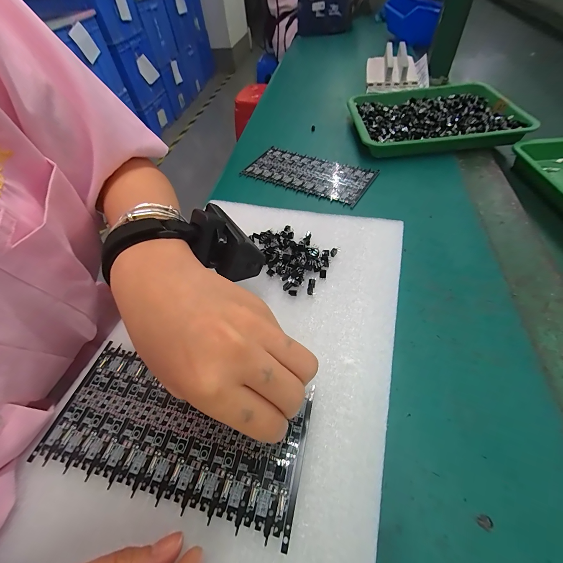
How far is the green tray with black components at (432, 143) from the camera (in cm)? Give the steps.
Edges: (358, 137), (534, 117)
Real size ≈ 26.1 cm
Size in the image = √((534 − 358)² + (137 − 117)²) = 177 px
Focal length ≈ 280 px
Distance = focal length × real size / size in the image = 280 × 26.1 / 177 = 41.3 cm
